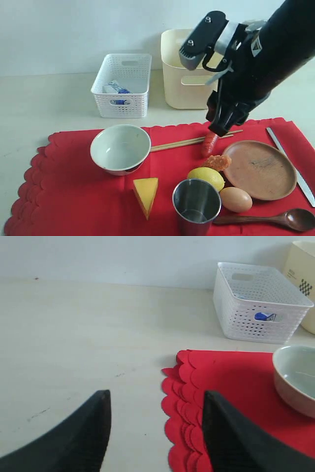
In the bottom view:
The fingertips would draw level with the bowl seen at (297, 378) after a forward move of 24 cm.
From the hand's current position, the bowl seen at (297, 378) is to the right.
